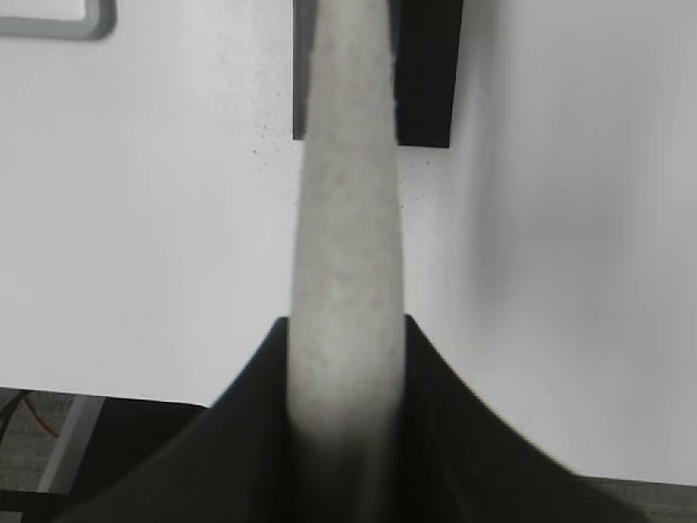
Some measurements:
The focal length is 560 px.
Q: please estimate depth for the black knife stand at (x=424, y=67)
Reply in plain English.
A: The image puts the black knife stand at (x=424, y=67) at a depth of 263 mm.
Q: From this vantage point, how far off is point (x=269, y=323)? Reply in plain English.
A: The camera sees point (x=269, y=323) at a depth of 320 mm.
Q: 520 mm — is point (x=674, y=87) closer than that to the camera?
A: yes
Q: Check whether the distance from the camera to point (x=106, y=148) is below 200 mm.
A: no
